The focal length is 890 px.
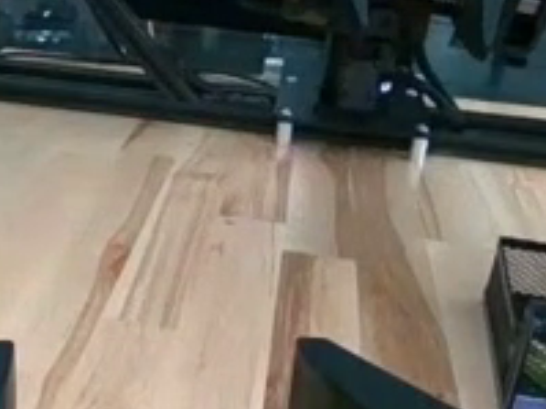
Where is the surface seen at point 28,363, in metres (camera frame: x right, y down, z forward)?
(-0.115, 0.076, 0.406)

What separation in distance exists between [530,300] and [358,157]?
0.283 metres

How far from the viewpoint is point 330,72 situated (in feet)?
2.500

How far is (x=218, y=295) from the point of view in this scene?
1.629 feet

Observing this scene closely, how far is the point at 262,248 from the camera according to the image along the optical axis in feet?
1.836

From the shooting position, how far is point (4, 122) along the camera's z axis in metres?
0.711

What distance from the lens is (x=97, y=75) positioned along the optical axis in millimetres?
791

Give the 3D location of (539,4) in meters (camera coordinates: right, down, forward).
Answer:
(0.161, -0.125, 0.603)

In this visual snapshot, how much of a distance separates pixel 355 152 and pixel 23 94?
28.7cm

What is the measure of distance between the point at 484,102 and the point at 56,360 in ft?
1.774

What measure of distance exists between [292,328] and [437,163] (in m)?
0.305

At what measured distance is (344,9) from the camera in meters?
0.561

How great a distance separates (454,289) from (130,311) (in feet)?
0.636

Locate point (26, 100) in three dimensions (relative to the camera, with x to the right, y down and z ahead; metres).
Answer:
(-0.218, -0.093, 0.762)

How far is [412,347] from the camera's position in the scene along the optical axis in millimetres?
476

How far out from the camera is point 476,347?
0.486 m

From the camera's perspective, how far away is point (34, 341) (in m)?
0.424
